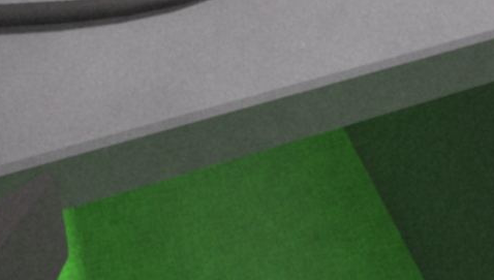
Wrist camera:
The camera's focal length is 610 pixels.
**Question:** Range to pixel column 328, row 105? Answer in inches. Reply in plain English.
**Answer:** Measured from the camera, pixel column 328, row 105 is 7.3 inches away.

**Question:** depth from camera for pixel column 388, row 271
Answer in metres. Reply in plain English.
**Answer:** From the lens, pixel column 388, row 271 is about 1.119 metres away.

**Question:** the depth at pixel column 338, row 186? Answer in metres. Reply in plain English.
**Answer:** The estimated depth of pixel column 338, row 186 from the camera is 1.218 metres.

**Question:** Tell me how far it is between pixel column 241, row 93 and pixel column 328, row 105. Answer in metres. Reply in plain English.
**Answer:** Pixel column 328, row 105 lies at a distance from pixel column 241, row 93 of about 0.030 metres.

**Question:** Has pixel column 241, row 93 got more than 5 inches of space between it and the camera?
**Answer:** Yes.

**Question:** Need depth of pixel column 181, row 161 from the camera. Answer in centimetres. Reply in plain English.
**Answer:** Relative to the camera, pixel column 181, row 161 sits at a depth of 18.4 centimetres.

